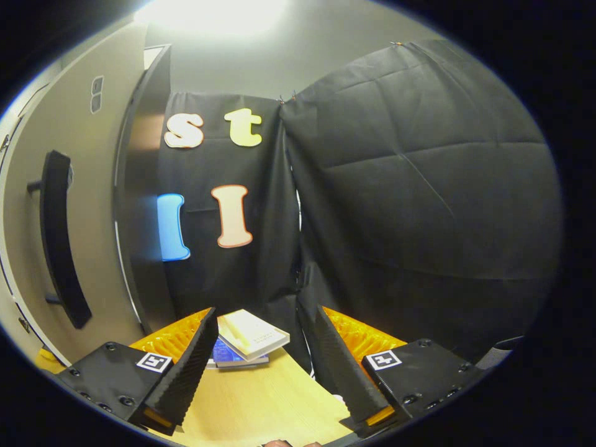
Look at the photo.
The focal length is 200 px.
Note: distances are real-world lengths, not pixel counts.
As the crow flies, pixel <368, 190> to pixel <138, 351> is 64.0 centimeters.
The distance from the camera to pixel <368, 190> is 58.7 centimeters.
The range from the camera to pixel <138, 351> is 4.9 centimeters.
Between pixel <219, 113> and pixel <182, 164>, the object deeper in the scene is pixel <219, 113>.
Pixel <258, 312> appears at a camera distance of 83.1 centimeters.
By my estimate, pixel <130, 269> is 22.0 centimeters from the camera.
